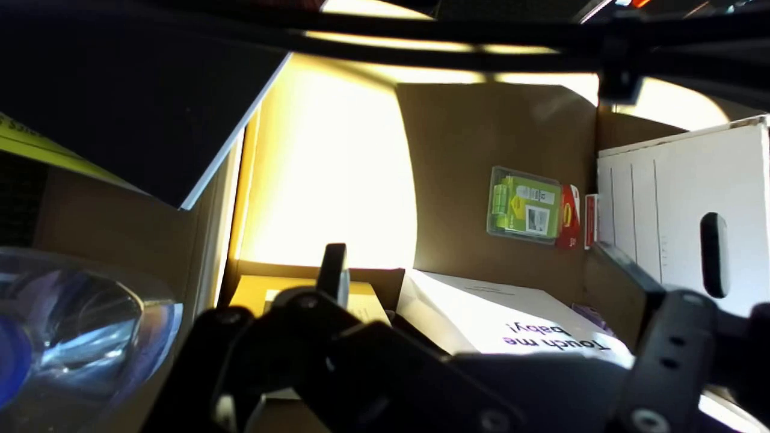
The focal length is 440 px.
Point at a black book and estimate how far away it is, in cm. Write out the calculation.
Location: (145, 121)
Opposite edges: (102, 167), (145, 26)
Size in pixels = sqrt((145 - 102)^2 + (167 - 26)^2) = 147 px
True size: about 9.0 cm
Depth = focal length * true size / size in pixels = 440 * 9.0 / 147 = 26.9 cm
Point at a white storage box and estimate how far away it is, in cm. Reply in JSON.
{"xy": [680, 181], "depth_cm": 58.7}
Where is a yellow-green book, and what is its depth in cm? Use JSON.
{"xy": [36, 147], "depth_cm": 24.4}
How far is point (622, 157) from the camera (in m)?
0.68
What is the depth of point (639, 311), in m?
0.13
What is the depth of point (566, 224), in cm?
66.8
